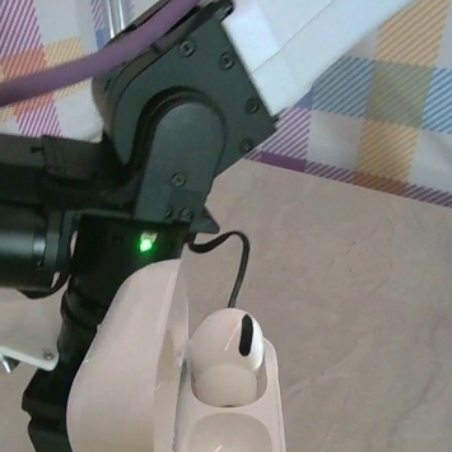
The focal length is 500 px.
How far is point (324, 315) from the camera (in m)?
0.530
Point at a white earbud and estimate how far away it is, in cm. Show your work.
Position in the image: (226, 346)
Endpoints: (189, 357), (262, 357)
Apparent size = 262 − 189 = 73 px
Real size ≈ 1.5 cm
Depth = focal length × real size / apparent size = 500 × 1.5 / 73 = 10.3 cm
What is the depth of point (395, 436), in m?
0.410
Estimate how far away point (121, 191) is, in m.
0.219
